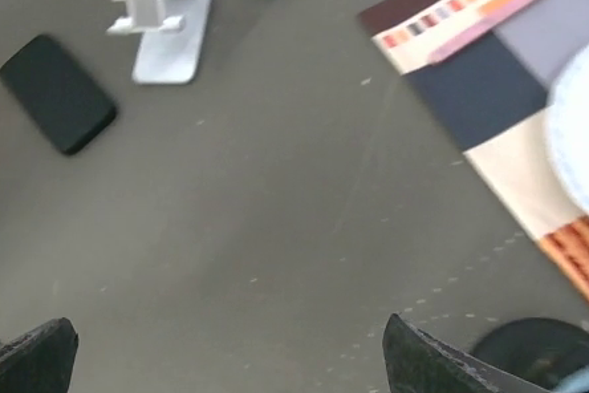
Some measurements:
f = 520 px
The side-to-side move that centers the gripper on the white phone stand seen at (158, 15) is 7.2 centimeters left.
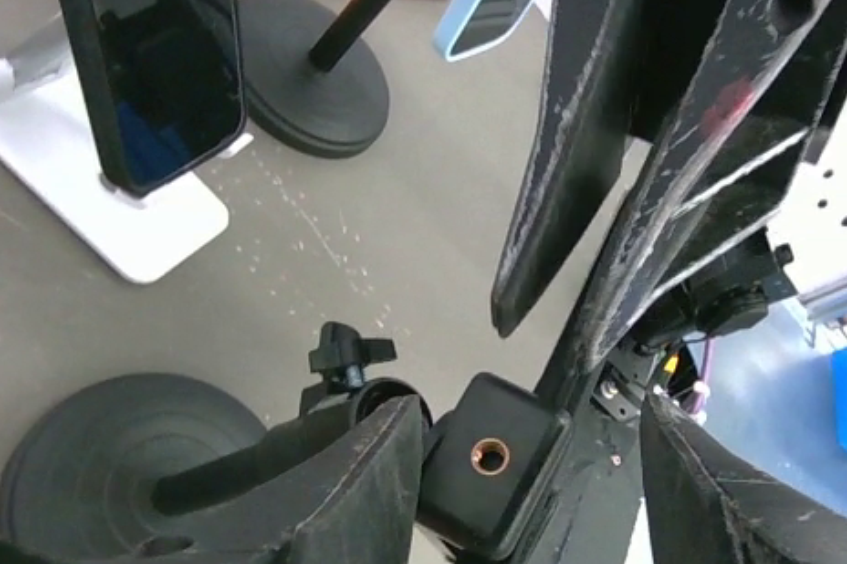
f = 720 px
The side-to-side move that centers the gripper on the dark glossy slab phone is 13.7 centimeters left.
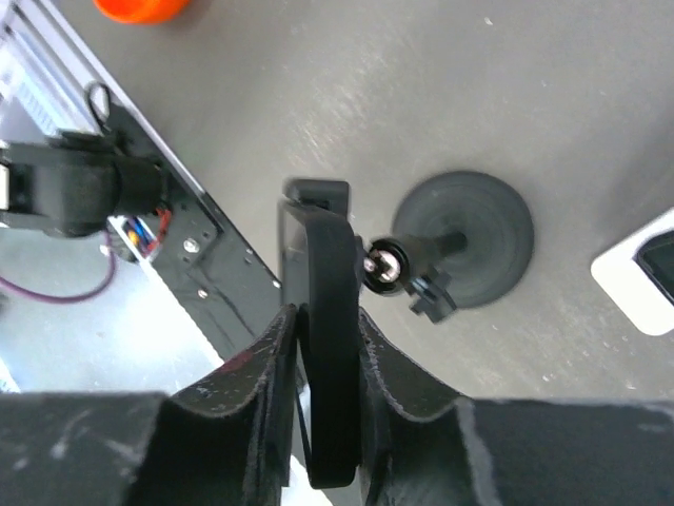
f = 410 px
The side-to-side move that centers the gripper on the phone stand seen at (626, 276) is 21.0 centimeters right.
